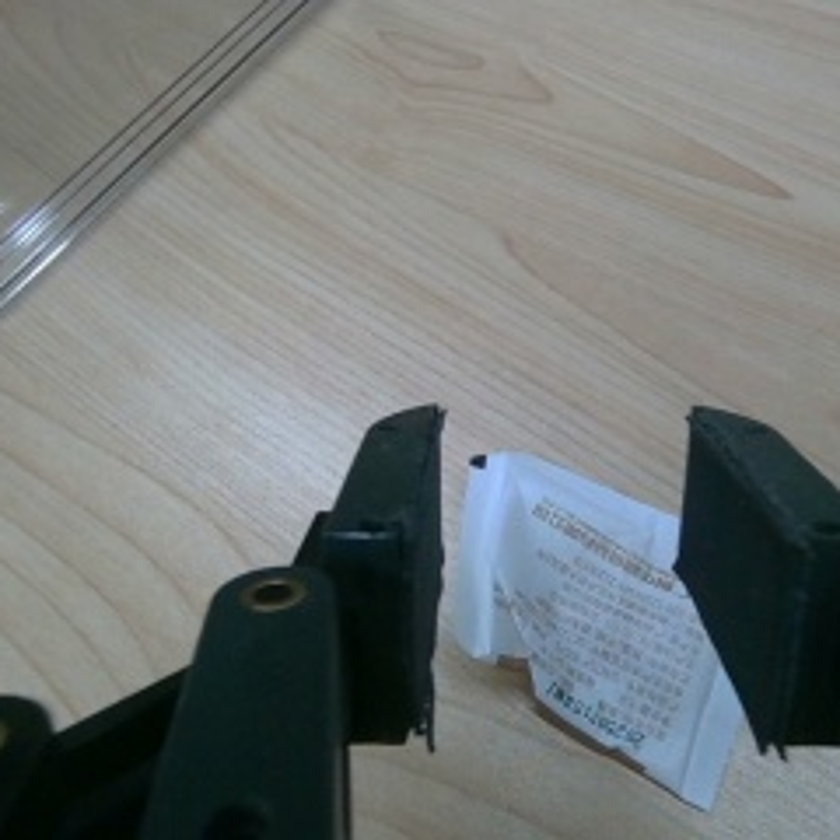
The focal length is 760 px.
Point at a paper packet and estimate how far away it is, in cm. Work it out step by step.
Location: (568, 593)
Opposite edges: (546, 705), (671, 514)
Size in pixels = √((671 − 546)² + (705 − 514)²) = 228 px
Real size ≈ 4.6 cm
Depth = focal length × real size ÷ size in pixels = 760 × 4.6 ÷ 228 = 15.3 cm
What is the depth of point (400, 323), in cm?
18.5
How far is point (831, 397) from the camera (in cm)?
17.1
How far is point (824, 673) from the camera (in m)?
0.07
